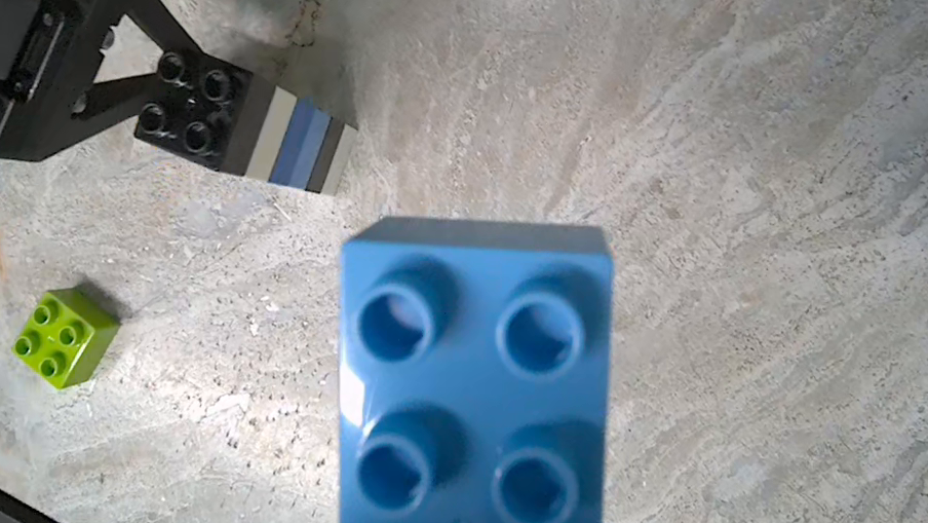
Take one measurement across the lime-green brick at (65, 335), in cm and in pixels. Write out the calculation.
Actual size ≈ 3.7 cm
Opposite edges: (31, 314), (101, 358)
Size in pixels = √((101 − 31)² + (358 − 314)²) = 83 px
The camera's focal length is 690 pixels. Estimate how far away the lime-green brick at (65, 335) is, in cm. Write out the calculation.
Depth = focal length × actual size / size in pixels = 690 × 3.7 / 83 = 30.8 cm
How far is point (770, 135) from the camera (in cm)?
31.3
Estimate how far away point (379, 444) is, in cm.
7.4
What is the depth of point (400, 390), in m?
0.076
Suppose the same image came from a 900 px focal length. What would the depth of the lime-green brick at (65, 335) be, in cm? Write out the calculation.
Depth = focal length × actual size / size in pixels = 900 × 3.7 / 83 = 40.1 cm
